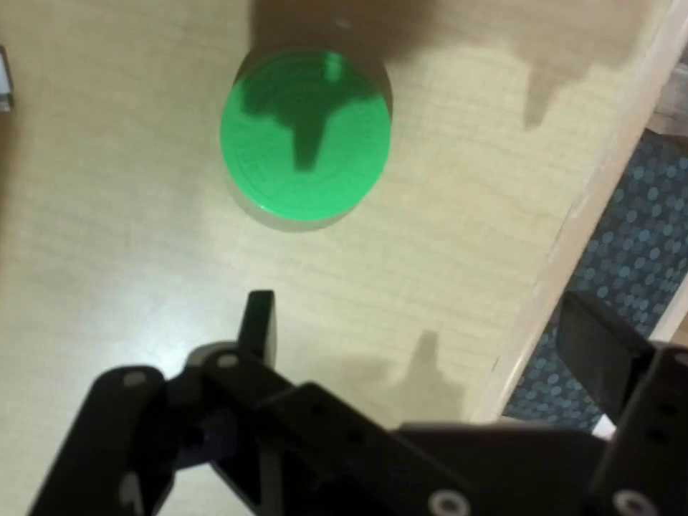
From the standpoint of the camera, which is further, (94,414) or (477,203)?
(477,203)

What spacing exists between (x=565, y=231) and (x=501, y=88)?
7.8cm

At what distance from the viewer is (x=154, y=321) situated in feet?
0.811

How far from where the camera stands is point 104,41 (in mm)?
206

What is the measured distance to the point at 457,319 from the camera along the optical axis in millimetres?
270

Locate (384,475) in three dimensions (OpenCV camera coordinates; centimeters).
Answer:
(0.6, 3.1, 7.5)

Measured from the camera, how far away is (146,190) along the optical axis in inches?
8.94

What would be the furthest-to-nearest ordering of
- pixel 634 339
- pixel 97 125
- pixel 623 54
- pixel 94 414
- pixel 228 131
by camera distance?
pixel 623 54 > pixel 97 125 > pixel 228 131 > pixel 634 339 > pixel 94 414

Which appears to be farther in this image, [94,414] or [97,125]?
[97,125]

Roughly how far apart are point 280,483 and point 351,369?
0.573 ft

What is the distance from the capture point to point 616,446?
0.083 metres

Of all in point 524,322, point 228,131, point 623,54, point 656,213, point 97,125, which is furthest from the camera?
point 656,213

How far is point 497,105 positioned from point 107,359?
0.218 metres

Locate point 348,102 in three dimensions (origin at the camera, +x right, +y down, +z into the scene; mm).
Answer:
(2, -57, 192)

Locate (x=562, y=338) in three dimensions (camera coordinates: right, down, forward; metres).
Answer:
(0.066, 0.024, 0.161)

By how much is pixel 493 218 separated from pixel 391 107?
7.3 centimetres

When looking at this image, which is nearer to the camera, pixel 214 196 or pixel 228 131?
pixel 228 131

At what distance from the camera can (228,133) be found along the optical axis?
193 mm

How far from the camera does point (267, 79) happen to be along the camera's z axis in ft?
0.614

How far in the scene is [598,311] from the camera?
0.144 m

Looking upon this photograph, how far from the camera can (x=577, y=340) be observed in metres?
0.152

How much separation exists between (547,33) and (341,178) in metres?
0.115

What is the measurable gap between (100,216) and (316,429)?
18.1 centimetres
